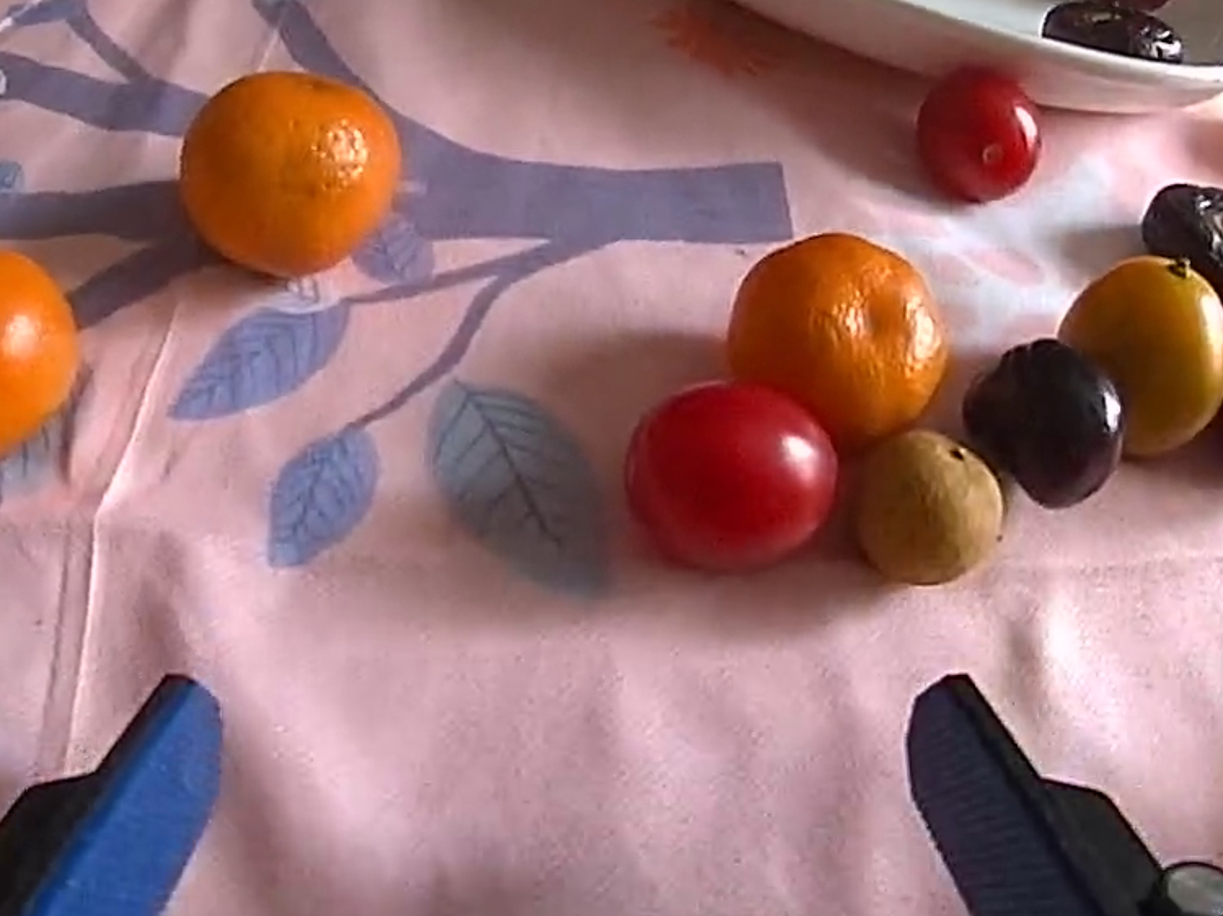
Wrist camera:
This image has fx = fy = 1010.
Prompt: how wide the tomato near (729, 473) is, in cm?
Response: Roughly 3.3 cm

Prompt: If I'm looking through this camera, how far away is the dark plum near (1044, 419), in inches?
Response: Roughly 6.2 in

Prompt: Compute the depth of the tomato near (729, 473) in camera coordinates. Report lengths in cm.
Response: Roughly 14.4 cm

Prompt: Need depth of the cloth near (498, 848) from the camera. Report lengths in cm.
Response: Roughly 12.9 cm

